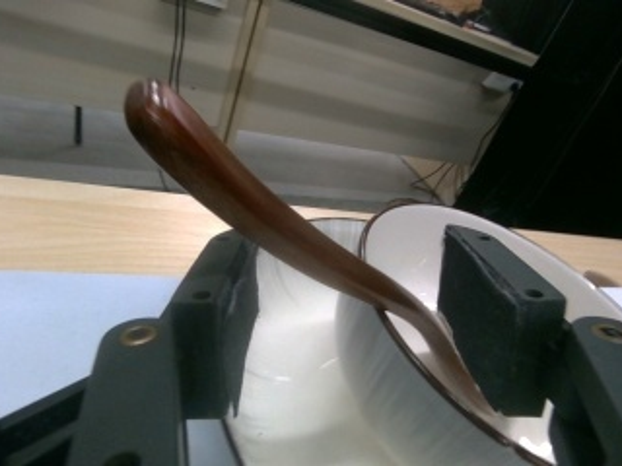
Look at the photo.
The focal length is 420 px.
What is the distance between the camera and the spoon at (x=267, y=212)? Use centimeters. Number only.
5.8

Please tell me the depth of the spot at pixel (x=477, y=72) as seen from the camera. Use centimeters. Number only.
155.5

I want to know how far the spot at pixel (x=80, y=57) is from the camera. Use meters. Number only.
1.054

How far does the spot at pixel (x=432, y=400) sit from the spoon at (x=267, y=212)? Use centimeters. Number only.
7.0

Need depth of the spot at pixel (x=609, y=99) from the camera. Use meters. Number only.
1.215

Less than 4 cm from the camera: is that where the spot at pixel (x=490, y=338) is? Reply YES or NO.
NO

